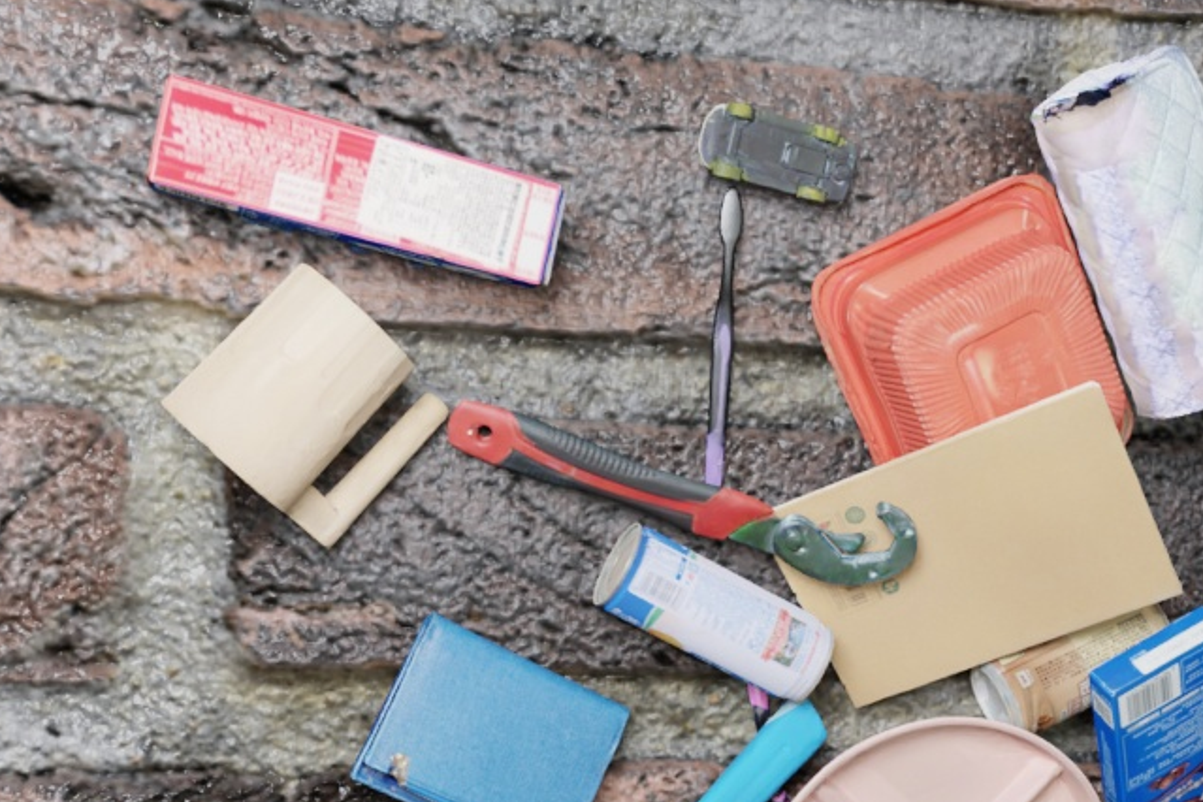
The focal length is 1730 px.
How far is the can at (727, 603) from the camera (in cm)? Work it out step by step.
Edges: (606, 556), (827, 668)
Physical size across the view: about 14.3 cm
Size in pixels = sqrt((827 - 606)^2 + (668 - 556)^2) = 248 px
Depth = focal length * physical size / size in pixels = 1730 * 14.3 / 248 = 99.8 cm
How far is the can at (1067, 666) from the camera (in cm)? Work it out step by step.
Edges: (973, 691), (1168, 622)
Physical size across the view: about 12.8 cm
Size in pixels = sqrt((1168 - 973)^2 + (691 - 622)^2) = 207 px
Depth = focal length * physical size / size in pixels = 1730 * 12.8 / 207 = 107.0 cm
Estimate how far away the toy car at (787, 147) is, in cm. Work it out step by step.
Edges: (700, 132), (856, 173)
Physical size across the view: about 9.1 cm
Size in pixels = sqrt((856 - 700)^2 + (173 - 132)^2) = 161 px
Depth = focal length * physical size / size in pixels = 1730 * 9.1 / 161 = 97.8 cm
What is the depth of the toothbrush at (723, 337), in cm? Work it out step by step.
Edges: (732, 187), (714, 485)
Physical size across the view: about 17.2 cm
Size in pixels = sqrt((732 - 714)^2 + (485 - 187)^2) = 299 px
Depth = focal length * physical size / size in pixels = 1730 * 17.2 / 299 = 99.5 cm
